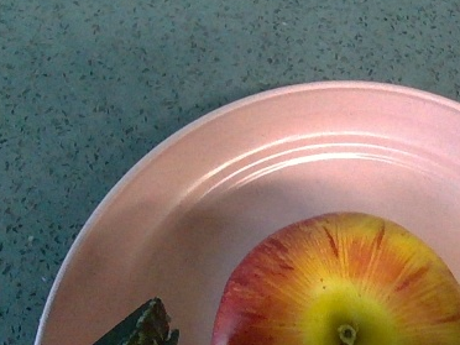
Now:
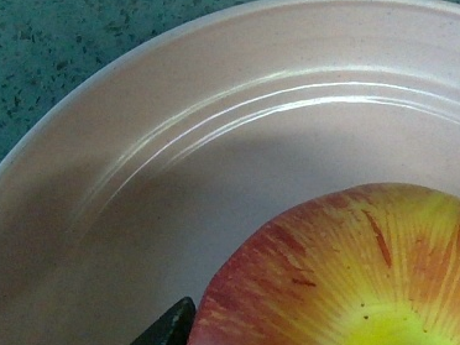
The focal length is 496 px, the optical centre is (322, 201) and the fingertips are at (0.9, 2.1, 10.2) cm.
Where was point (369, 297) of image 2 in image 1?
[325, 275]
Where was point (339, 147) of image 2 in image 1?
[335, 189]
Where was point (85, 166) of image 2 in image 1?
[154, 204]
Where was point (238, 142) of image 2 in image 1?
[260, 186]
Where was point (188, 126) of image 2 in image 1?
[224, 176]
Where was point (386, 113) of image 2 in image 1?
[370, 165]
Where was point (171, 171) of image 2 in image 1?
[212, 207]
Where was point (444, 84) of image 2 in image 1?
[412, 145]
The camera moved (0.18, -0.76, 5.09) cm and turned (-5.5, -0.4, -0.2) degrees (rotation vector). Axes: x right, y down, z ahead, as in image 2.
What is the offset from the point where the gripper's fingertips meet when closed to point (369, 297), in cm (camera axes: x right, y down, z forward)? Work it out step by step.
Match in image 1: (325, 275)
Lens distortion: small
With the camera's turn undone = (325, 275) rotated by (5.5, 0.4, 0.2) degrees = (328, 227)
Disparity in y = 227 - 297 = -70 px
Pixels from centre = 227 - 201 = 26 px
Depth = (focal length * move down - pixels from centre * move ahead) / disparity = (496 * (-0.76) - 26 * 5.09) / (-70) = (-376.96 - 132.34) / (-70) = -509.3 / (-70) = 7.3 cm
Right of the camera = (x - centre x) * depth / focal length = (369 - 322) * 7.3 / 496 = 0.7 cm
Down from the camera = (y - centre y) * depth / focal length = (297 - 201) * 7.3 / 496 = 1.4 cm
From the fingertips = (right, down, depth) - fingertips = (0.7, 1.4, 7.3) - (0.9, 2.1, 10.2) = (-0.2, -0.7, -2.9) cm
Between the fingers? no
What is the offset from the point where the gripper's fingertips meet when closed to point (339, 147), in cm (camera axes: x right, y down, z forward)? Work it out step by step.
Match in image 1: (335, 189)
Lens distortion: small
With the camera's turn undone = (335, 189) rotated by (5.5, 0.4, 0.2) degrees = (339, 141)
Disparity in y = 141 - 147 = -6 px, too small to triangulate
Estimated depth: about 14.3 cm
Right of the camera = (x - centre x) * depth / focal length = (339 - 322) * 14.3 / 496 = 0.5 cm
Down from the camera = (y - centre y) * depth / focal length = (147 - 201) * 14.3 / 496 = -1.6 cm
From the fingertips = (right, down, depth) - fingertips = (0.5, -1.6, 14.3) - (0.9, 2.1, 10.2) = (-0.4, -3.7, 4.1) cm
Between the fingers? no
